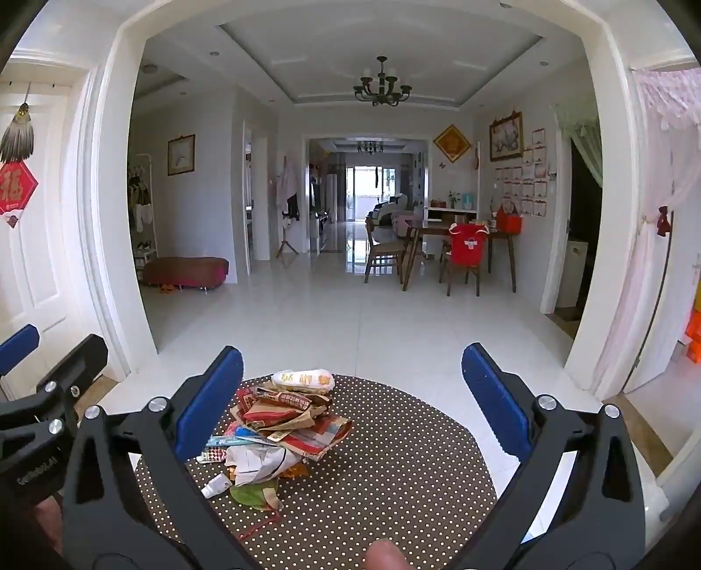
Point to any table, then give the depth in meters. If something is missing from the image, reply "None". -> (394,461), 0.33 meters
How far is the spot at (447,137) from where the picture was taken? -> 4.12 meters.
